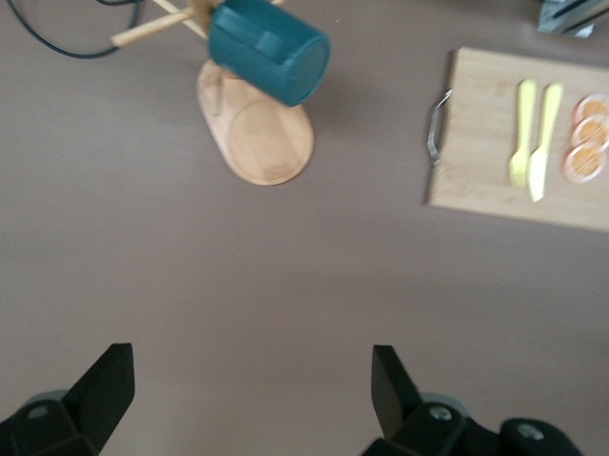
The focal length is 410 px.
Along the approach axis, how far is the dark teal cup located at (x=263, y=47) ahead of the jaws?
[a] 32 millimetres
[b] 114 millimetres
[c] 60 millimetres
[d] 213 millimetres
[d]
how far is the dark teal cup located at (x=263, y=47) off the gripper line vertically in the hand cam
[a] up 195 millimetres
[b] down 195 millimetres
[a]
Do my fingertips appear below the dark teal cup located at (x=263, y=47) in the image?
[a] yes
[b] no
[a]
